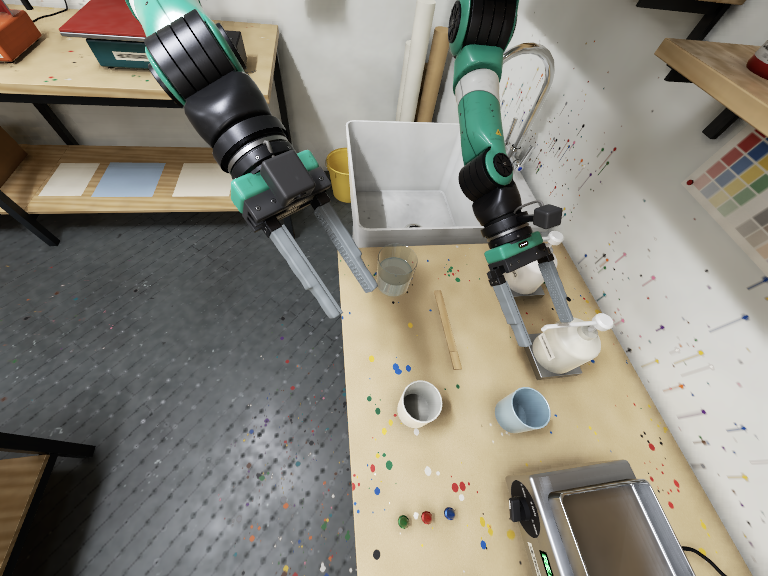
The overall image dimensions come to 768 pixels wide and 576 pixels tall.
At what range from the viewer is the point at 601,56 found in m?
0.74

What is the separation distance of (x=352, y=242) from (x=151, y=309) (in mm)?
1714

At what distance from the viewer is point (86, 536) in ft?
3.53

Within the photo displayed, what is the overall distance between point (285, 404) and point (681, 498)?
1299mm

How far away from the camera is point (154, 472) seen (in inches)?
47.06

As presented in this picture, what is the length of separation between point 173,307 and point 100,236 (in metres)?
0.71

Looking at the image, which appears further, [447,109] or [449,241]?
[447,109]

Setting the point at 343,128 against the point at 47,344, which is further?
the point at 343,128

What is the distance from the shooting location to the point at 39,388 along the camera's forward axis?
1.31 metres

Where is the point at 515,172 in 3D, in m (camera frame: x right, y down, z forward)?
(0.462, -0.406, 1.063)

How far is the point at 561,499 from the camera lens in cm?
42.5

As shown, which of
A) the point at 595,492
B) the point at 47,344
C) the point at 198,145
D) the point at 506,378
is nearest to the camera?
the point at 595,492

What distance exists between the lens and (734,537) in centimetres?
53.3

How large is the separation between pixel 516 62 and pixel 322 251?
1.30 meters

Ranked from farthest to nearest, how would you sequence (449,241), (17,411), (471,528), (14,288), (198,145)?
(198,145) > (14,288) > (17,411) > (449,241) > (471,528)

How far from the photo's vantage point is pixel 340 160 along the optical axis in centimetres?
208.1

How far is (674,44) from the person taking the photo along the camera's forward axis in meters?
0.41

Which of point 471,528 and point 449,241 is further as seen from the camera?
point 449,241

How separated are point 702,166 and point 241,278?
5.948 feet

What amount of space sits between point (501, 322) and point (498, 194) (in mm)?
390

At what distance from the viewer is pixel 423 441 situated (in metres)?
0.57

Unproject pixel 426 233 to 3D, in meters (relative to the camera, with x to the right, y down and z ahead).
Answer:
(0.125, -0.160, 0.888)

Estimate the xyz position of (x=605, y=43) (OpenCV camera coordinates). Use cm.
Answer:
(53.1, -58.7, 72.6)
